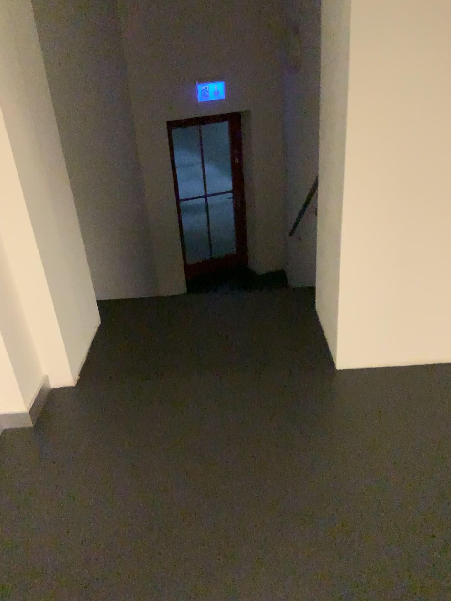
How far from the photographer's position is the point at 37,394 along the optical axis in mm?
2184

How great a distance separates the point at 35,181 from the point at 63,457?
110cm

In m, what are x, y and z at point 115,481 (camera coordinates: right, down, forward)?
(-0.40, 0.68, 1.82)

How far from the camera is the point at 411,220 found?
1.97 metres

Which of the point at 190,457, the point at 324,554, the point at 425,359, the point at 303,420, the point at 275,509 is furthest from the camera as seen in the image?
the point at 425,359

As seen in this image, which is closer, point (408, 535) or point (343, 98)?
point (408, 535)

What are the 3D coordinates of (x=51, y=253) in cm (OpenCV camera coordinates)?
(-75, -17, 216)

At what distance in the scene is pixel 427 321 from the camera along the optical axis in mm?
2182

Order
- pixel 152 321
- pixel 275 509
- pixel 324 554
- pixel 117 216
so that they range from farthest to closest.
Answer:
pixel 117 216, pixel 152 321, pixel 275 509, pixel 324 554

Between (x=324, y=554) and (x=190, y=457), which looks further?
(x=190, y=457)

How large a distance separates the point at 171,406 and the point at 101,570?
76 centimetres

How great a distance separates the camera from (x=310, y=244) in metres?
4.29

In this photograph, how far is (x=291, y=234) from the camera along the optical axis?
14.2 ft

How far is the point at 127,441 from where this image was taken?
6.56 feet

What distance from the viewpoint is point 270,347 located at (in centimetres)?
252

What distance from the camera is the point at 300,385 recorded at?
2238mm

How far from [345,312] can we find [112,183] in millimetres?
2669

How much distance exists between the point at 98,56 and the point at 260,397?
10.3ft

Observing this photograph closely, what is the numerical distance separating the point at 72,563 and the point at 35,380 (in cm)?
84

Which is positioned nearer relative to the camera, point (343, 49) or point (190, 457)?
point (343, 49)

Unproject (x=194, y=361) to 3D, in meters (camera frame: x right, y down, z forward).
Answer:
(-0.14, 0.33, 2.46)

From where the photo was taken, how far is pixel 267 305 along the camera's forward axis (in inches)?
113

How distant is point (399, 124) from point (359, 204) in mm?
315
